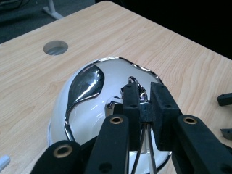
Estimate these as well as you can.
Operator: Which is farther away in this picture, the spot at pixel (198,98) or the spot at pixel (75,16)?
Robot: The spot at pixel (75,16).
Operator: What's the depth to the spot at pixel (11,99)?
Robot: About 264 mm.
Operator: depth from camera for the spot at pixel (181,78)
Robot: About 308 mm.
